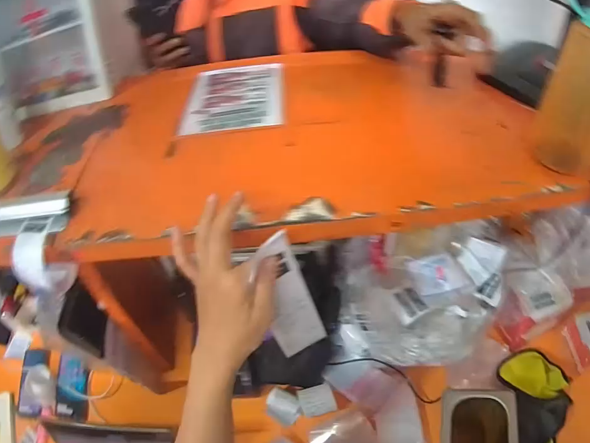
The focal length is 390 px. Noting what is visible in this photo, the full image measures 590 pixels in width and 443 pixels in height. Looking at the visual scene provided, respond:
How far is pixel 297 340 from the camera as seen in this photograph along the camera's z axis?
439mm

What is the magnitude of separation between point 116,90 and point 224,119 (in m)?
0.284

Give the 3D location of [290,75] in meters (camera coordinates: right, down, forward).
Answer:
(-0.014, -0.245, 0.621)

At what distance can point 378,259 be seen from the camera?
1.840ft

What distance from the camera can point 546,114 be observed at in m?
0.393

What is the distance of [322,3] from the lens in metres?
0.688

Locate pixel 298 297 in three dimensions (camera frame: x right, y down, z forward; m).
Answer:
(0.002, 0.080, 0.406)

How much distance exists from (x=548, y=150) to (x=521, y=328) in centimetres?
34.8

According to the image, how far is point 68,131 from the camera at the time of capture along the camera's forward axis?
0.562m

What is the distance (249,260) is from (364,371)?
398 millimetres

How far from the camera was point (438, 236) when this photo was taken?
1.839ft

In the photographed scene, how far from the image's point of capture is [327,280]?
672 mm

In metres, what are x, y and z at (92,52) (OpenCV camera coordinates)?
(-0.381, -0.284, 0.574)

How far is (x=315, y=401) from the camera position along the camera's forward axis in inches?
23.67

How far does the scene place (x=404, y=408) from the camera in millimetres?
582
